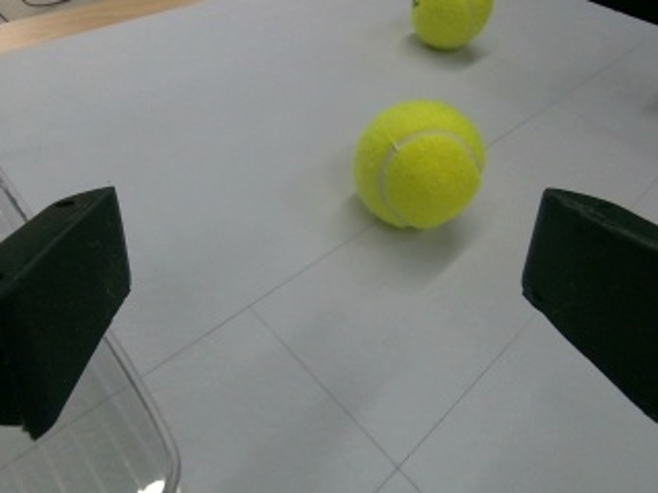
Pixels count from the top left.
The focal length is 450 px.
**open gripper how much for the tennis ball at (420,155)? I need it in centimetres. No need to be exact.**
6 centimetres.

